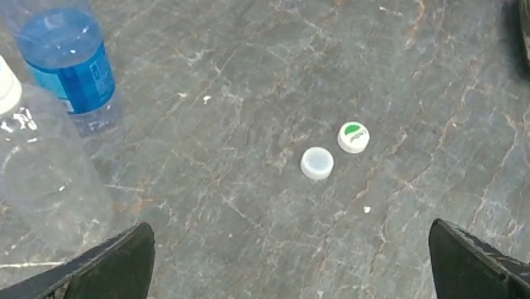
> If a marble started at the bottle at [18, 136] and rolled straight toward the left edge of the photo, would it cross the photo's centre line?
no
> To grab the bottle at [18, 136], should the gripper head left or right in the camera's view?
left
